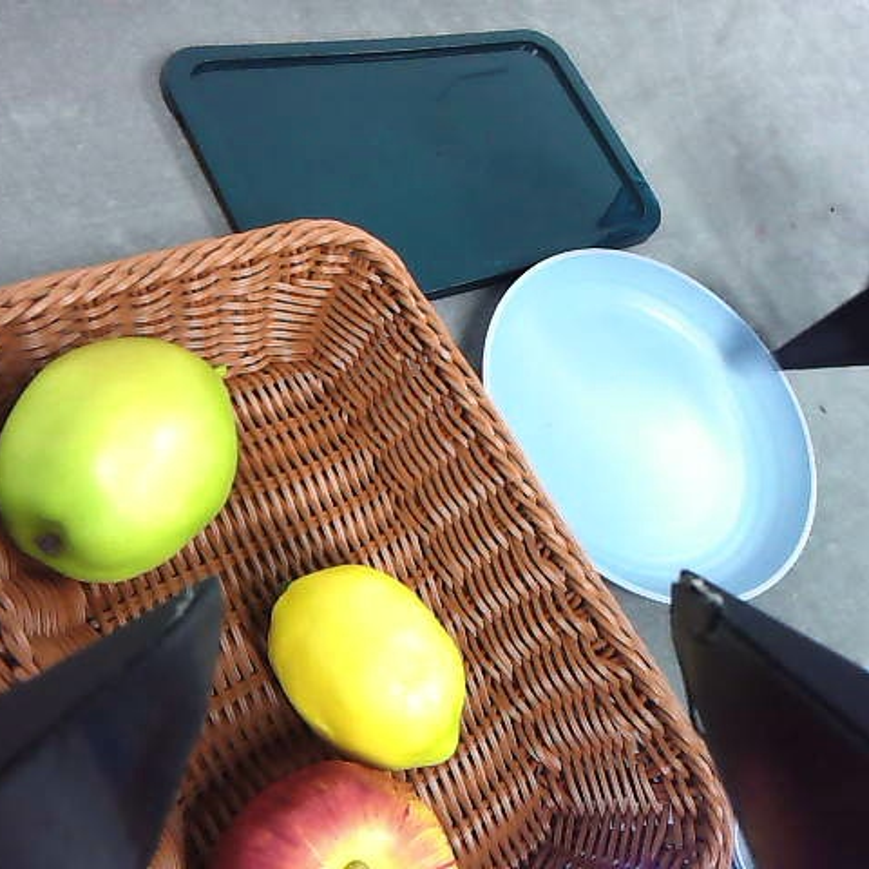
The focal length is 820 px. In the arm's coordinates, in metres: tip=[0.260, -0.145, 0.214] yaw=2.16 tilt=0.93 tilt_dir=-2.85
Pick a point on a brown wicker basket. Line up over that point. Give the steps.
Brown wicker basket: at (453, 527)
Going straight down, the gripper lands at: (250, 768)
Offset right in the image ≈ 0.069 m
Offset up in the image ≈ 0.093 m
Image right, in the arm's axes = (cos(yaw), sin(yaw)) = (cos(2.16), sin(2.16)) = (-0.556, 0.831)
Image up, in the arm's axes = (-sin(yaw), cos(yaw)) = (-0.831, -0.556)
Move = offset right × image right + offset up × image up = 0.069 × (-0.556, 0.831) + 0.093 × (-0.831, -0.556) = (-0.116, 0.006) m
Goal = tip + move = (0.260, -0.145) + (-0.116, 0.006) = (0.144, -0.139) m
Length of the move = √((-0.116)² + 0.006²) = 0.116 m
Already lined up (within 0.02 m)? 0.116 ≥ 0.02, so no
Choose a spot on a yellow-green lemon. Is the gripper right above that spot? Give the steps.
Yellow-green lemon: at (364, 665)
Going straight down, the gripper lands at: (250, 768)
Offset right in the image ≈ 0.024 m
Offset up in the image ≈ 0.025 m
Image right, in the arm's axes = (cos(yaw), sin(yaw)) = (cos(2.16), sin(2.16)) = (-0.556, 0.831)
Image up, in the arm's axes = (-sin(yaw), cos(yaw)) = (-0.831, -0.556)
Move = offset right × image right + offset up × image up = 0.024 × (-0.556, 0.831) + 0.025 × (-0.831, -0.556) = (-0.034, 0.006) m
Goal = tip + move = (0.260, -0.145) + (-0.034, 0.006) = (0.226, -0.139) m
Length of the move = √((-0.034)² + 0.006²) = 0.035 m
Lined up (within 0.02 m)? 0.035 ≥ 0.02, so no
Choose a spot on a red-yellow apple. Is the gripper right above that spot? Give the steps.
Red-yellow apple: at (334, 824)
Going straight down, the gripper lands at: (250, 768)
Offset right in the image ≈ 0.019 m
Offset up in the image ≈ -0.021 m
Image right, in the arm's axes = (cos(yaw), sin(yaw)) = (cos(2.16), sin(2.16)) = (-0.556, 0.831)
Image up, in the arm's axes = (-sin(yaw), cos(yaw)) = (-0.831, -0.556)
Move = offset right × image right + offset up × image up = 0.019 × (-0.556, 0.831) + (-0.021) × (-0.831, -0.556) = (0.007, 0.027) m
Goal = tip + move = (0.260, -0.145) + (0.007, 0.027) = (0.267, -0.118) m
Length of the move = √(0.007² + 0.027²) = 0.028 m
Lined up (within 0.02 m)? 0.028 ≥ 0.02, so no
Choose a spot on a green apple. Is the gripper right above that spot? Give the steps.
Green apple: at (116, 457)
Going straight down, the gripper lands at: (250, 768)
Offset right in the image ≈ -0.061 m
Offset up in the image ≈ 0.076 m
Image right, in the arm's axes = (cos(yaw), sin(yaw)) = (cos(2.16), sin(2.16)) = (-0.556, 0.831)
Image up, in the arm's axes = (-sin(yaw), cos(yaw)) = (-0.831, -0.556)
Move = offset right × image right + offset up × image up = -0.061 × (-0.556, 0.831) + 0.076 × (-0.831, -0.556) = (-0.029, -0.093) m
Goal = tip + move = (0.260, -0.145) + (-0.029, -0.093) = (0.231, -0.238) m
Length of the move = √((-0.029)² + (-0.093)²) = 0.097 m
Lined up (within 0.02 m)? 0.097 ≥ 0.02, so no
